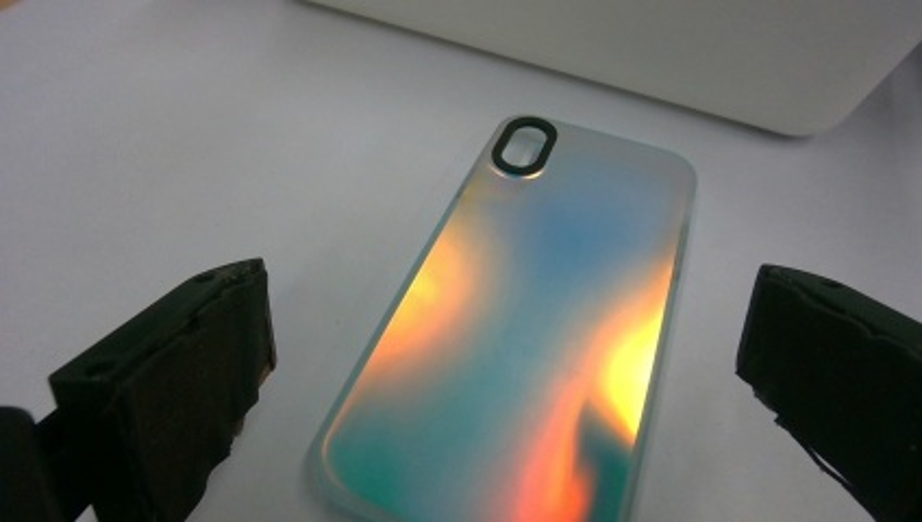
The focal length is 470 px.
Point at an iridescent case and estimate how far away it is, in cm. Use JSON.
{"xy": [481, 429], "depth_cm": 12.5}
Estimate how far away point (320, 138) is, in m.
0.185
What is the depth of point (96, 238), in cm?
15.6
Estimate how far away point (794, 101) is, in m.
0.174
